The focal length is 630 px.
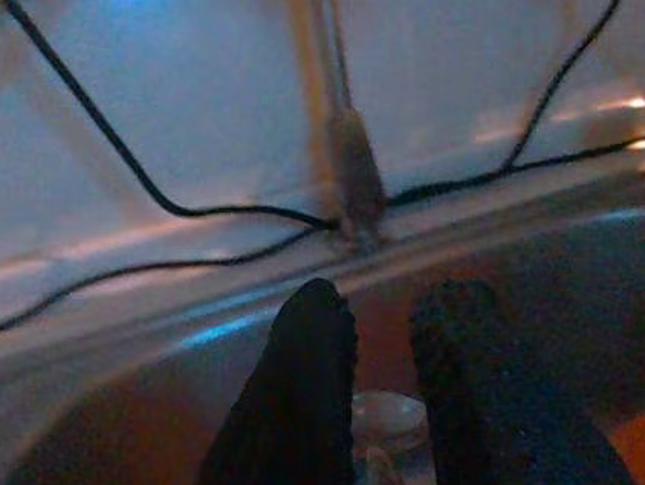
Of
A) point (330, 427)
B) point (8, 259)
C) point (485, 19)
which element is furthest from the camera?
point (485, 19)

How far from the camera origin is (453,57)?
46.2cm

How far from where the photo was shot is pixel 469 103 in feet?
1.575

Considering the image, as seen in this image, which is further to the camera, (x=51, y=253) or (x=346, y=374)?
(x=51, y=253)

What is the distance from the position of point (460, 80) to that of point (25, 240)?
32.9 centimetres

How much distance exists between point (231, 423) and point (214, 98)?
356mm

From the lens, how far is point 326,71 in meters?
0.403

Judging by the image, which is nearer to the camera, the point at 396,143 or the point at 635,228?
the point at 635,228

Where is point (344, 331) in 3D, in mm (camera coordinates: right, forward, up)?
(3, 91, -13)

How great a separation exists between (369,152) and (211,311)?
136mm

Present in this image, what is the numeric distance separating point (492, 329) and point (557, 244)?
0.355 meters

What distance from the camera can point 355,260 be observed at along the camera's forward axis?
39.9 cm

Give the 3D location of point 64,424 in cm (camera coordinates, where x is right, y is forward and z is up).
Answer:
(-12.7, 30.1, -9.0)

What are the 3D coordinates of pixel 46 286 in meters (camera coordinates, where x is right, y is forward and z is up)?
(-0.181, 0.404, -0.029)

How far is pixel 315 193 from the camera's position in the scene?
442mm

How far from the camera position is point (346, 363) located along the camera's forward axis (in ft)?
0.279

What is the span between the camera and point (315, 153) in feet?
1.440

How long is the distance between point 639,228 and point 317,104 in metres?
0.233

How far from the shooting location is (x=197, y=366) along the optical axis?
1.143 ft

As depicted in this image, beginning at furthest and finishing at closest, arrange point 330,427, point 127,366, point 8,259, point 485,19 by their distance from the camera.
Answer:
point 485,19 → point 8,259 → point 127,366 → point 330,427

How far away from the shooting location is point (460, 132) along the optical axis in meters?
0.486

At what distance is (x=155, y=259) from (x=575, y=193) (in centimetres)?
30.2

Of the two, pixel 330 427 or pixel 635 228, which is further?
pixel 635 228
